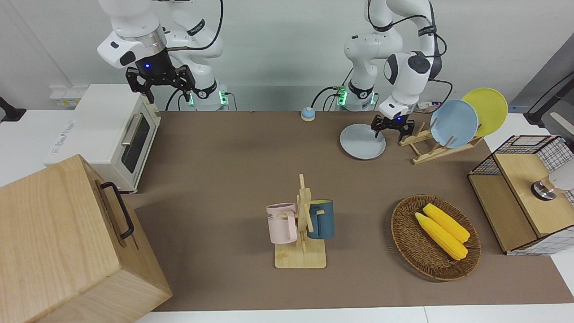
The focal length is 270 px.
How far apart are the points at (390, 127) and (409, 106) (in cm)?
14.0
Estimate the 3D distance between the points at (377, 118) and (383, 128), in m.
0.049
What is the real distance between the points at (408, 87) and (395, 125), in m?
0.204
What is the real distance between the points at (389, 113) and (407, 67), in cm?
15.4
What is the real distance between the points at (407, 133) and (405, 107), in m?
0.163
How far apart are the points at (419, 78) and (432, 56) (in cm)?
14.7
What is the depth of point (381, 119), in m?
1.050
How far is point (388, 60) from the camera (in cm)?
94.6
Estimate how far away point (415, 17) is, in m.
0.912
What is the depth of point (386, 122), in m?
1.047
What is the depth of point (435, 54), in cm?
92.3
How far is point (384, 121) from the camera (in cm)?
104.7
